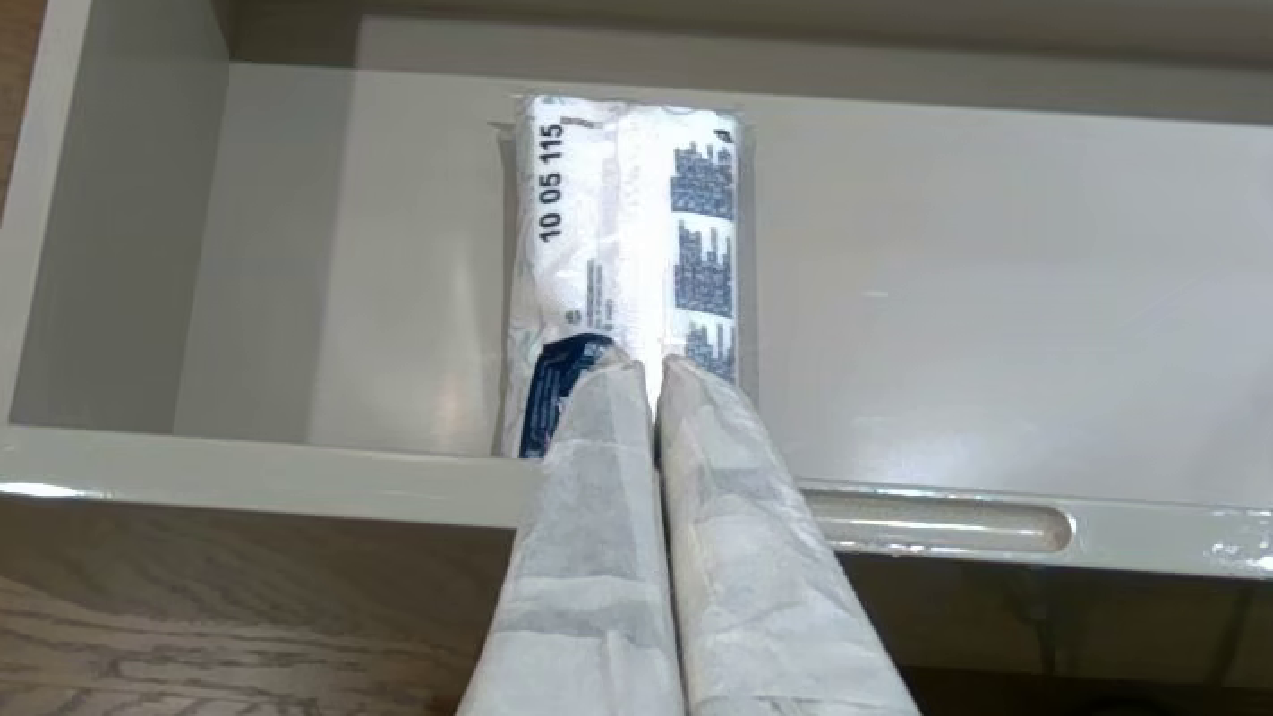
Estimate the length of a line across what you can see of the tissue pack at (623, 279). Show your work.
True size ≈ 9.8 cm
Opposite edges: (515, 274), (738, 286)
Size in the image = sqrt((738 - 515)^2 + (286 - 274)^2) = 223 px
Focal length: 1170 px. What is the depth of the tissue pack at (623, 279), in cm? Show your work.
Depth = focal length * true size / size in the image = 1170 * 9.8 / 223 = 51.4 cm
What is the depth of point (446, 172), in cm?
56.4
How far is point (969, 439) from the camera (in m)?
0.530
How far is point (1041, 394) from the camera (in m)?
0.536
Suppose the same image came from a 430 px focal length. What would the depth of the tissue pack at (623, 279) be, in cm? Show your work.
Depth = focal length * true size / size in the image = 430 * 9.8 / 223 = 18.9 cm
